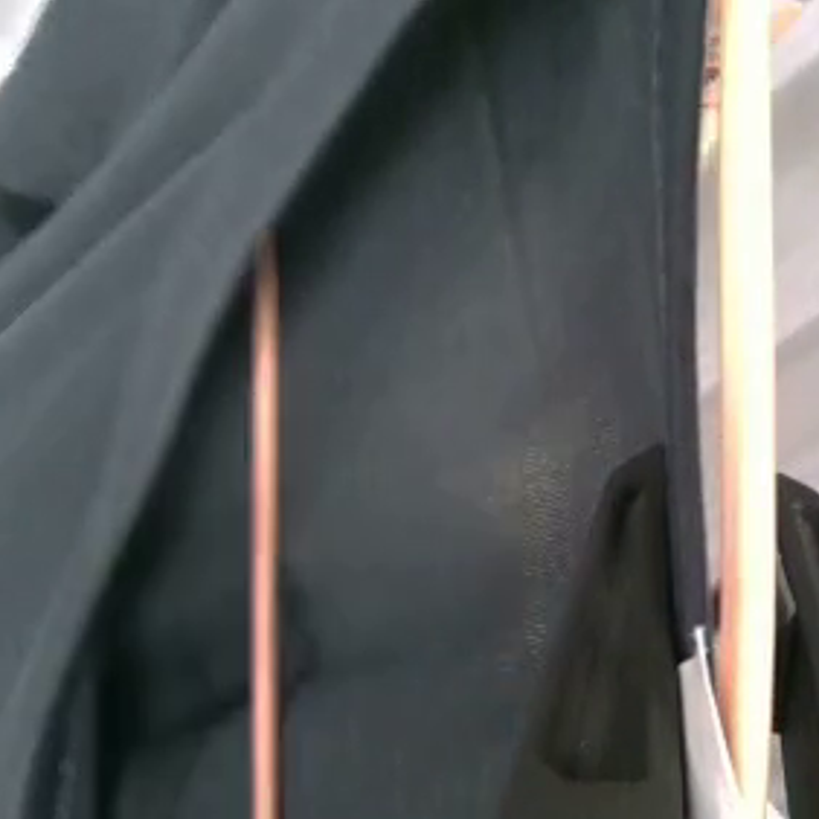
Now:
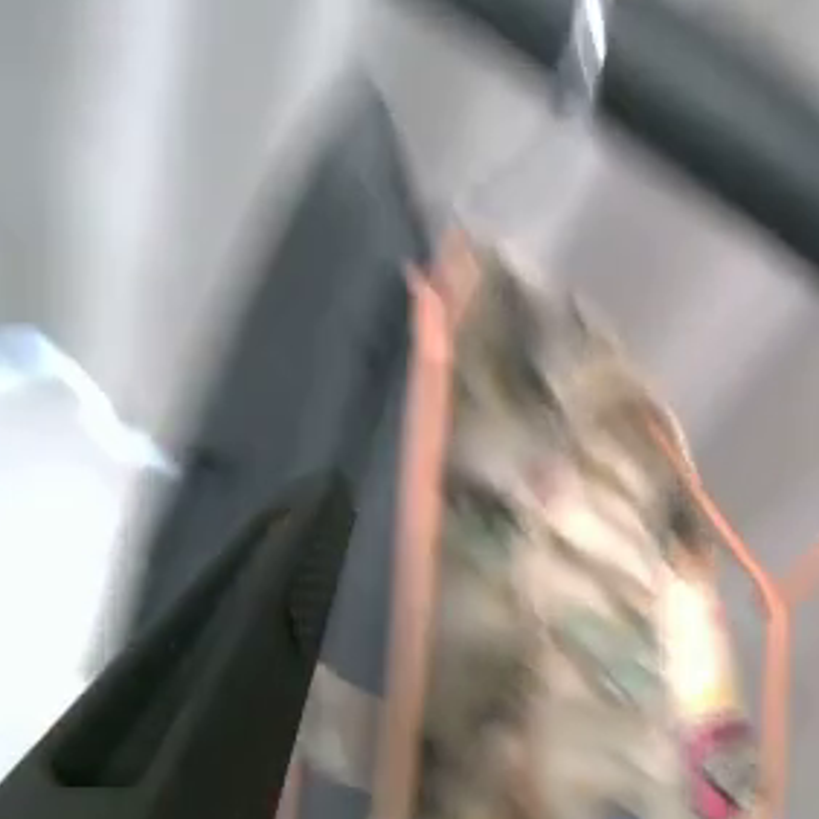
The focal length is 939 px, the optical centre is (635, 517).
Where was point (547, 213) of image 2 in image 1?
out of view
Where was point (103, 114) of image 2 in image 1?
out of view
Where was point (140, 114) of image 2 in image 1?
out of view
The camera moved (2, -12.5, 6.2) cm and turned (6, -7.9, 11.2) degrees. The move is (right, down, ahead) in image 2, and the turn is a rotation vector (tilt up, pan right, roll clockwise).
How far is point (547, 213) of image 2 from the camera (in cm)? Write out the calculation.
In image 1: out of view, so can't triangulate
Depth ≈ 82.6 cm
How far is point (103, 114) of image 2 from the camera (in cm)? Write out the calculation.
In image 1: out of view, so can't triangulate
Depth ≈ 95.4 cm
